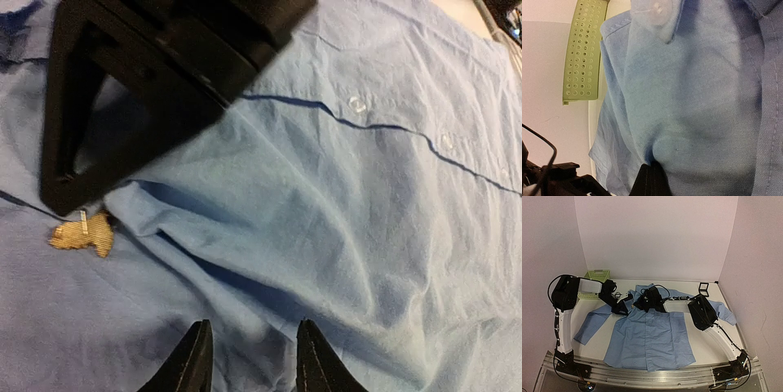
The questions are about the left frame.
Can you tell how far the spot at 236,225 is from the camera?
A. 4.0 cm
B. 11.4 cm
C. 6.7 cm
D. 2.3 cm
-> B
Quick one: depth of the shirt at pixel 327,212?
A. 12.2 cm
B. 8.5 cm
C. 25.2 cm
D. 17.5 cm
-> A
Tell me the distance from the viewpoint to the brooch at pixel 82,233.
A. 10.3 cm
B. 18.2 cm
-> A
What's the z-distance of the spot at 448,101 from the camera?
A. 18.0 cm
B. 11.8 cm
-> A
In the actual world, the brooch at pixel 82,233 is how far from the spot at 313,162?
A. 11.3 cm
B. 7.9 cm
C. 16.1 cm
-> A
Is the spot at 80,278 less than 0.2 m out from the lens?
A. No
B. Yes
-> B
